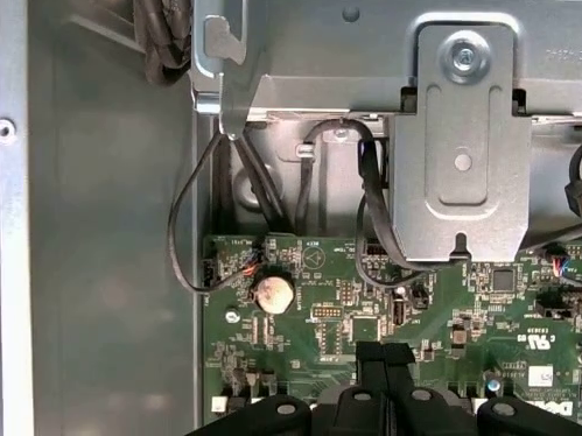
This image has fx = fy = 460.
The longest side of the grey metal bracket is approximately 73 millimeters.
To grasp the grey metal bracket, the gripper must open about 49 millimeters.
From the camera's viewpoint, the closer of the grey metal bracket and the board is the grey metal bracket.
